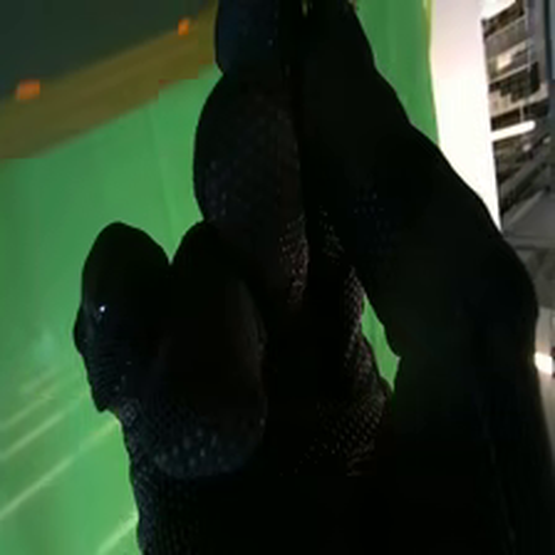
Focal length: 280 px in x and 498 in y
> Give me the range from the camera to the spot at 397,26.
Estimated at 92.7 centimeters.
